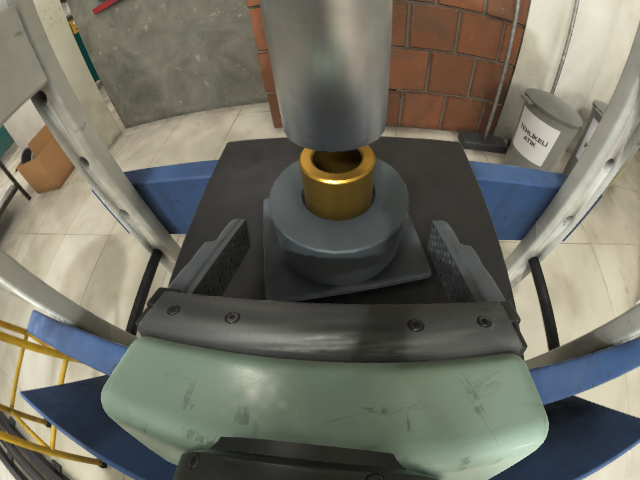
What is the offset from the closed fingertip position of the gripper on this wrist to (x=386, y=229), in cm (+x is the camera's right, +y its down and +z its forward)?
(2.4, -0.2, -2.1)

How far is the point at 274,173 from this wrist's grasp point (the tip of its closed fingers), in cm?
11.2

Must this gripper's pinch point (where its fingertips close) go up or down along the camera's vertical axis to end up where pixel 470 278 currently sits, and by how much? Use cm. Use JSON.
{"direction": "down", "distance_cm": 2.0}

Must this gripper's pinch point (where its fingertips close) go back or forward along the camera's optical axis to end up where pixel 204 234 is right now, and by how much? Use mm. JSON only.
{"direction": "forward", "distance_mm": 48}

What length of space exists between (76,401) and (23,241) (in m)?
1.894

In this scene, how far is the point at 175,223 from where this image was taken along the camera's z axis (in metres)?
0.375

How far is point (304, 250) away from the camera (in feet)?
0.472

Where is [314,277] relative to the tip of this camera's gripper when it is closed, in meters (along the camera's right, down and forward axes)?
(-0.014, 0.027, 0.004)

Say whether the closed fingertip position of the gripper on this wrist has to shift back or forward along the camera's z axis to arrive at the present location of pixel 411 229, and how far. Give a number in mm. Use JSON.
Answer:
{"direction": "forward", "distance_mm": 26}

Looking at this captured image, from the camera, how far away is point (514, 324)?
78 mm

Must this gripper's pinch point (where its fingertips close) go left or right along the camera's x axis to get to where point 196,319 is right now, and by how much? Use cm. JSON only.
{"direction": "left", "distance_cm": 4.6}

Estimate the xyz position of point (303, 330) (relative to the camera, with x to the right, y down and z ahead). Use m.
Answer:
(-0.004, 0.023, 0.069)

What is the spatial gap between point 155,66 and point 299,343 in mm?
1786

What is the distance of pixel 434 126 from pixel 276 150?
114.1cm

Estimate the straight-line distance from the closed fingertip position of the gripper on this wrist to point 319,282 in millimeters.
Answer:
34

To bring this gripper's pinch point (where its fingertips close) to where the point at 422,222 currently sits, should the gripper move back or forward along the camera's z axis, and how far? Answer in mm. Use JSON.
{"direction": "forward", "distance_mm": 38}

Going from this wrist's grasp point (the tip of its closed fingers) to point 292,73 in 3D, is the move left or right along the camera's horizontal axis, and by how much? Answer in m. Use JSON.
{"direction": "left", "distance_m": 0.020}

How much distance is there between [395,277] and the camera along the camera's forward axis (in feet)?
0.556

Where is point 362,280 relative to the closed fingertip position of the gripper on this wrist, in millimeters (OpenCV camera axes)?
(16, 29, 5)

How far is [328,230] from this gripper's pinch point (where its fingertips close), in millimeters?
20
